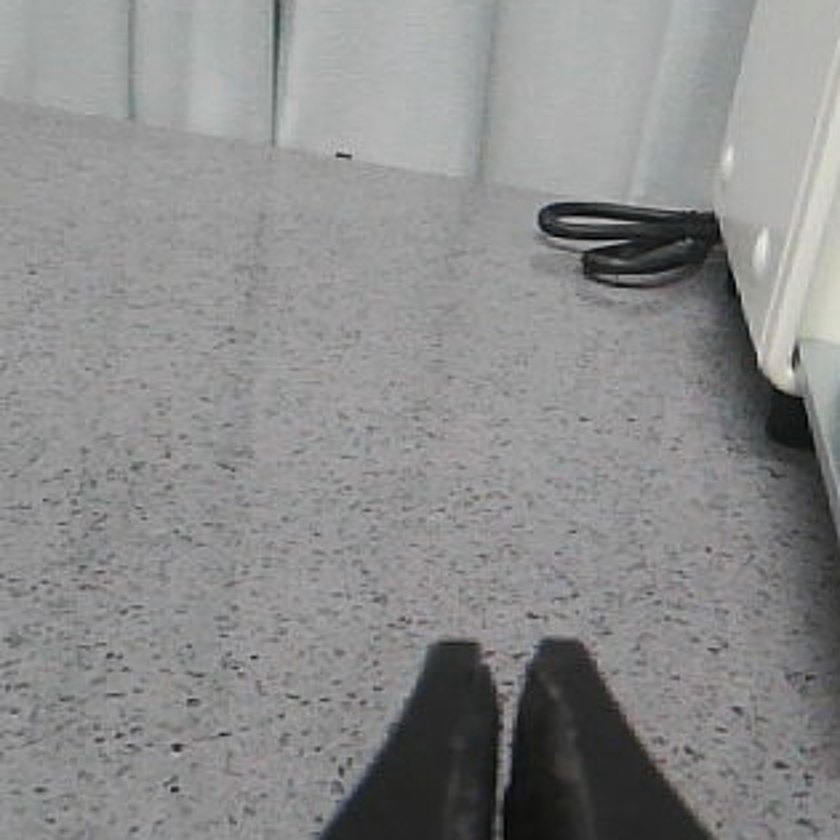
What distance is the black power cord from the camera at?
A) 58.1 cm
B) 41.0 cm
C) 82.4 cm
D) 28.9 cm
A
